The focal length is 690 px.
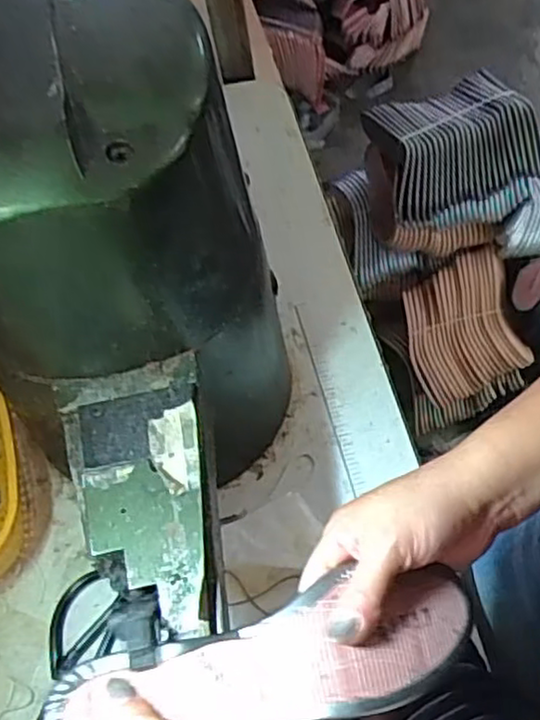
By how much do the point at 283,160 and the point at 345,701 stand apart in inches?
24.97

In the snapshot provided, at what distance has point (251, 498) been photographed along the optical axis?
599mm

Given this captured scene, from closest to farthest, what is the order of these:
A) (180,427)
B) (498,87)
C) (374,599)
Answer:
(374,599) → (180,427) → (498,87)

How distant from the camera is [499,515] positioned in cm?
36.1

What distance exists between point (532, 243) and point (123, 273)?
98.9 cm

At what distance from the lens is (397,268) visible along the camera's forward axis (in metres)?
1.326

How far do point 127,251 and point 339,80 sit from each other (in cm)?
168.1

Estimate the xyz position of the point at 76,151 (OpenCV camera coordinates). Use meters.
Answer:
(-0.086, -0.092, 0.368)

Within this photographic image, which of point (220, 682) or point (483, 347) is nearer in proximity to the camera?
point (220, 682)

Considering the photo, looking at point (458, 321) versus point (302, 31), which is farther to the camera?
point (302, 31)

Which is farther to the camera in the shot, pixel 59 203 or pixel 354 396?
pixel 354 396

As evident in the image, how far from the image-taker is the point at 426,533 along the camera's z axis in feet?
1.119

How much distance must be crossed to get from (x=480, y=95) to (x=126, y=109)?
35.67 inches

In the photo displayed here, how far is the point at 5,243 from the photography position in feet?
1.230

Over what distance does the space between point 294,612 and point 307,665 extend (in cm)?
2.9

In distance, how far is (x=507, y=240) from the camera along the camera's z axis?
1.220m

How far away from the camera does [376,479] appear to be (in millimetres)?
597

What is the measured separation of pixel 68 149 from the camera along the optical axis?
35.9 centimetres

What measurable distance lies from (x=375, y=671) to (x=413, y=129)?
96.4cm

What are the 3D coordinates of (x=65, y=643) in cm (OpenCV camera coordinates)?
(-15.9, 22.7, 54.3)

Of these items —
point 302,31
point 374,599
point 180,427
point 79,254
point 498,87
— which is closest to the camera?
point 374,599

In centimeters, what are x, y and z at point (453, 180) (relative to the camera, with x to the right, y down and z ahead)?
(29.6, -27.2, 112.2)

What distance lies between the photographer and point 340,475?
602 millimetres
